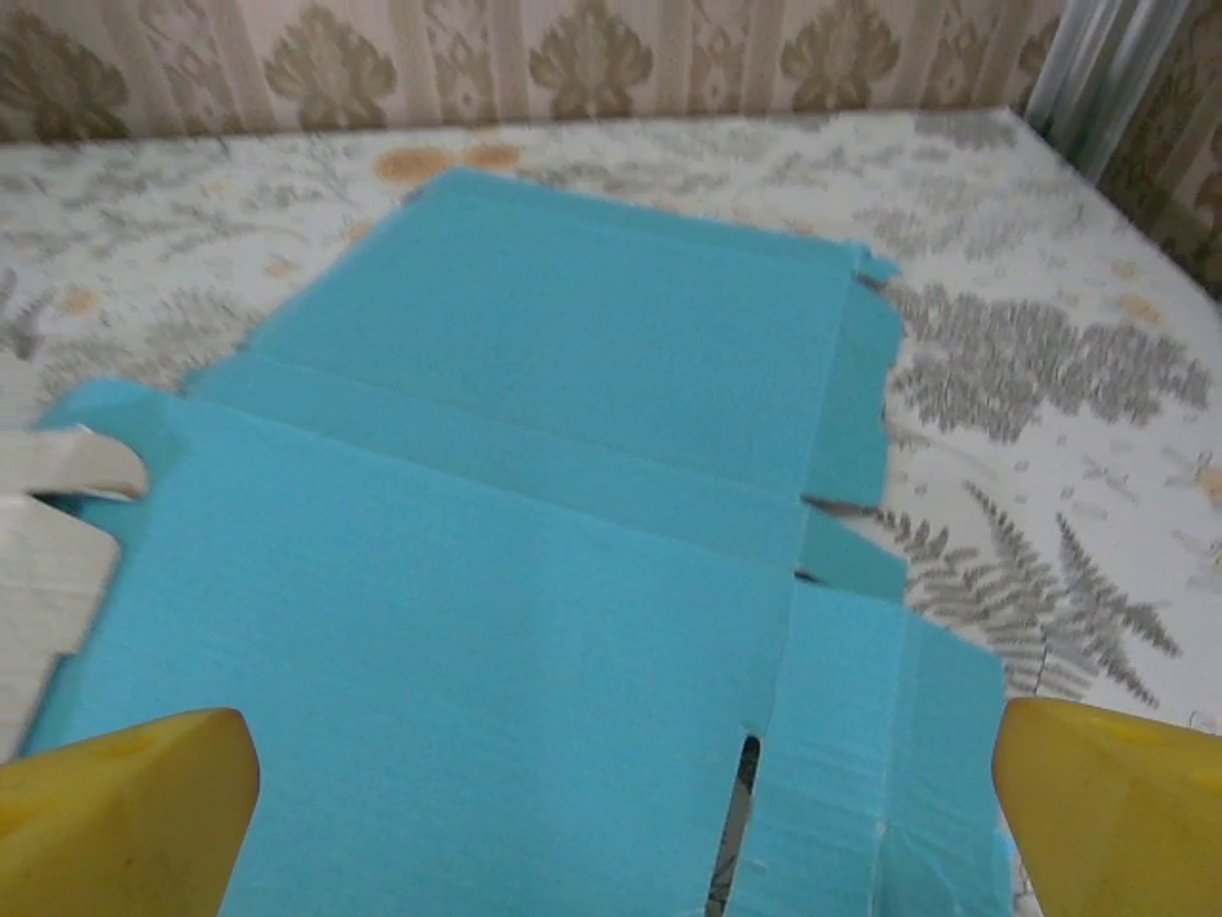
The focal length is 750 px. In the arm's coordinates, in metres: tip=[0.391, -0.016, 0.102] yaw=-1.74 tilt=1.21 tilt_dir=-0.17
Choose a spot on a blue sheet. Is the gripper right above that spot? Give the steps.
Blue sheet: at (533, 497)
Spot straight below the gripper: (624, 902)
Offset right in the picture ≈ -0.024 m
Offset up in the picture ≈ 0.101 m
Picture right, in the arm's axes = (cos(yaw), sin(yaw)) = (cos(-1.74), sin(-1.74)) = (-0.168, -0.986)
Picture up, in the arm's axes = (-sin(yaw), cos(yaw)) = (0.986, -0.168)
Move = offset right × picture right + offset up × picture up = -0.024 × (-0.168, -0.986) + 0.101 × (0.986, -0.168) = (0.104, 0.007) m
Goal = tip + move = (0.391, -0.016) + (0.104, 0.007) = (0.495, -0.009) m
Length of the move = √(0.104² + 0.007²) = 0.104 m
Lined up (within 0.02 m)? 0.104 ≥ 0.02, so no
